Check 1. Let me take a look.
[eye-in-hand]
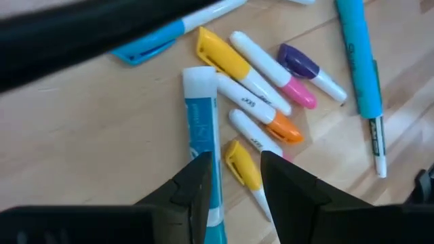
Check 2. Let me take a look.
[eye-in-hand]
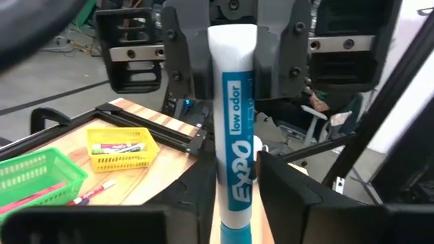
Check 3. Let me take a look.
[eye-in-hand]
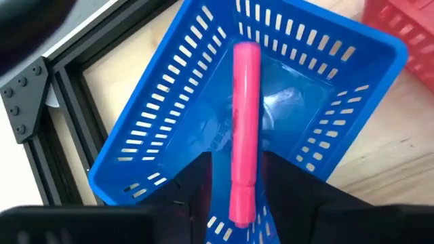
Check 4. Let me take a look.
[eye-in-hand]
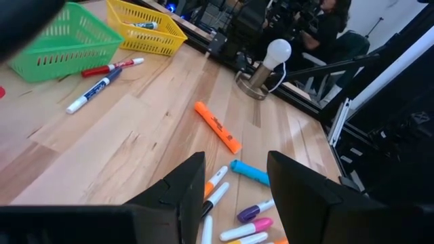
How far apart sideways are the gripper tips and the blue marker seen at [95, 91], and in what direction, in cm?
My estimate is 18.9 cm left.
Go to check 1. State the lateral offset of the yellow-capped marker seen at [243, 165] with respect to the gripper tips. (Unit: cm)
Looks like 0.6 cm right.
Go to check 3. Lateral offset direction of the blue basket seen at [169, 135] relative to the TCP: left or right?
Pretty sure it's left.
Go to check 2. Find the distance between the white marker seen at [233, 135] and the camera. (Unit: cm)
Its depth is about 9.4 cm.
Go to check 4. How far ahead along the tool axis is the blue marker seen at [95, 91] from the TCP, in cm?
Roughly 21.6 cm.
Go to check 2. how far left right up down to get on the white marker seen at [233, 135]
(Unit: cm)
Needs 0.4 cm left and 1.8 cm up to point at the white marker seen at [233, 135].
